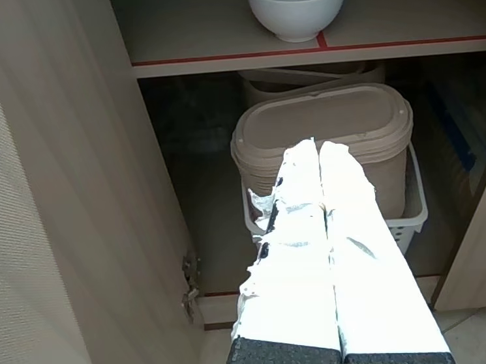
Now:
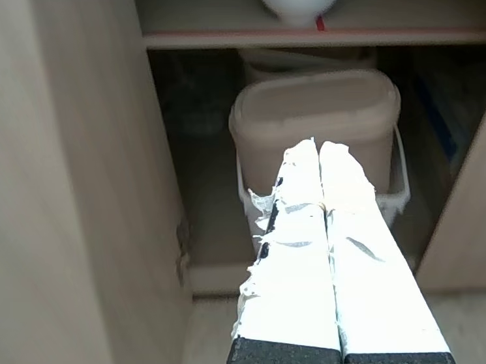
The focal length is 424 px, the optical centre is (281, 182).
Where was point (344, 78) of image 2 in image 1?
[351, 94]
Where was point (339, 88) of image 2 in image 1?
[346, 106]
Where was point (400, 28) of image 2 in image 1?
[408, 41]
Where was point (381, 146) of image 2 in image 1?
[395, 164]
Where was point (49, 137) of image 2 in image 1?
[24, 203]
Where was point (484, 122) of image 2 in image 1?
out of view
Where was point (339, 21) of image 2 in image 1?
[342, 38]
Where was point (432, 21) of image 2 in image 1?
[443, 29]
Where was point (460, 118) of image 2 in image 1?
[476, 127]
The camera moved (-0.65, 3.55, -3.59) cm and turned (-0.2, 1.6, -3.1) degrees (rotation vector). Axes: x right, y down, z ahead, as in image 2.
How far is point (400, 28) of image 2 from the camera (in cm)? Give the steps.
In image 1: (408, 41)
Lens distortion: small
Without the rotation = (408, 41) rotated by (0.2, -1.6, 3.1) degrees = (403, 47)
Shift in y = 47 - 28 = 19 px
Pixels from centre = 47 - 182 = -135 px
Depth = (focal length × move down - pixels from centre × move ahead) / shift = (424 × 3.55 - (-135) × (-3.59)) / 19 = (1505.2 - 484.65) / 19 = 1020.55 / 19 = 53.7 cm
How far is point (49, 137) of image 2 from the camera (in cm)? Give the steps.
In image 1: (24, 203)
Lens distortion: small
Without the rotation = (24, 203) rotated by (0.2, -1.6, 3.1) degrees = (7, 187)
Shift in y = 187 - 137 = 50 px
Pixels from centre = 187 - 182 = 5 px
Depth = (focal length × move down - pixels from centre × move ahead) / shift = (424 × 3.55 - 5 × (-3.59)) / 50 = (1505.2 - (-17.95)) / 50 = 1523.15 / 50 = 30.5 cm
